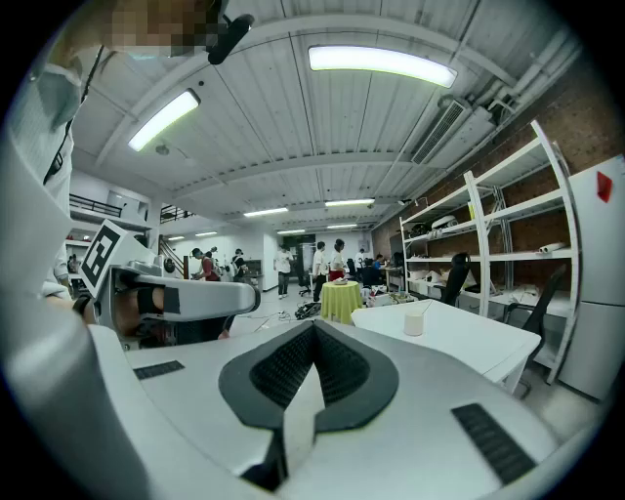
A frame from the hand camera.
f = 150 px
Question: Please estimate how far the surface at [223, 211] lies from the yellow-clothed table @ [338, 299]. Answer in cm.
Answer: Approximately 460.3 cm.

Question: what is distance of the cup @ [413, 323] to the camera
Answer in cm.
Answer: The cup @ [413, 323] sits about 51.6 cm away.

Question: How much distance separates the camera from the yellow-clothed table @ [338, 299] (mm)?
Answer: 2184 mm or so.

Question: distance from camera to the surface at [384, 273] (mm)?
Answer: Around 4565 mm.

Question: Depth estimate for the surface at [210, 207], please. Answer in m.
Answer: Roughly 3.969 m from the viewpoint.

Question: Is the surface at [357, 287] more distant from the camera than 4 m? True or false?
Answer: False.

